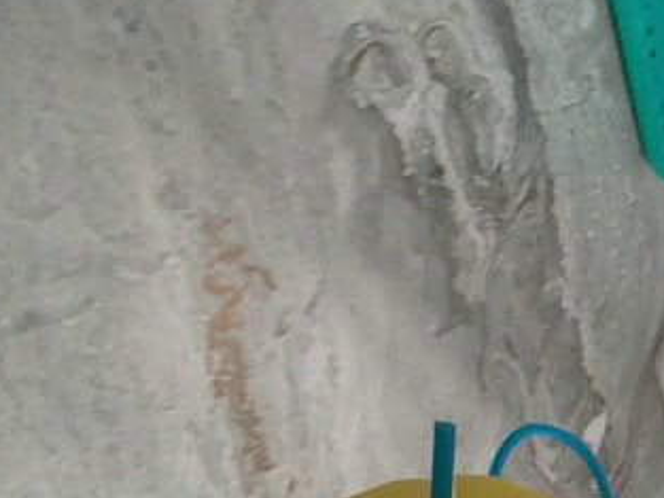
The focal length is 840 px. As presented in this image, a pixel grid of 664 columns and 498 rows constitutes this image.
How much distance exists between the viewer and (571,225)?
29.1cm

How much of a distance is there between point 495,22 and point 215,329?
117mm

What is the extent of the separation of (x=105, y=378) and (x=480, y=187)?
123 millimetres

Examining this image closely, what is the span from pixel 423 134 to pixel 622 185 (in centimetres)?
12.3

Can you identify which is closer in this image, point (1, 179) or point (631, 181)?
point (1, 179)

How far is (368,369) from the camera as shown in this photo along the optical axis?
23.4 cm

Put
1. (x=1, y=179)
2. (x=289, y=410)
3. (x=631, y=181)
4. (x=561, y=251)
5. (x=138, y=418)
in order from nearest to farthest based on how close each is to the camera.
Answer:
(x=1, y=179) → (x=138, y=418) → (x=289, y=410) → (x=561, y=251) → (x=631, y=181)

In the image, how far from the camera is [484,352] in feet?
0.892

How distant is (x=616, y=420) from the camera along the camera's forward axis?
1.175 feet

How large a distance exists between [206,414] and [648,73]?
0.607 ft

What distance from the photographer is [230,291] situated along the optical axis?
0.636 ft

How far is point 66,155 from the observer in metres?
0.159

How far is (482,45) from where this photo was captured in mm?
232

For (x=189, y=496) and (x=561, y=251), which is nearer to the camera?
(x=189, y=496)

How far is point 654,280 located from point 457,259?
145mm

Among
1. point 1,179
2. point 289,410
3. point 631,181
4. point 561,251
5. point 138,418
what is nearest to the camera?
point 1,179

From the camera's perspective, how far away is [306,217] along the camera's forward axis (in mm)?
204

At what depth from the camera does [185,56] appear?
6.70 inches

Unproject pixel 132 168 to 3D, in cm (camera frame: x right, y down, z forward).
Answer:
(-3.9, -1.6, 16.9)

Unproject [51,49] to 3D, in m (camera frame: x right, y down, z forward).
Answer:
(-0.049, -0.035, 0.152)

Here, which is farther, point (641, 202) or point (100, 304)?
point (641, 202)

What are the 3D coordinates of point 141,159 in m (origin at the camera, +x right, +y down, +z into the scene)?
(-0.038, -0.018, 0.170)

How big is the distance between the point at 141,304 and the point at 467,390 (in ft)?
0.423
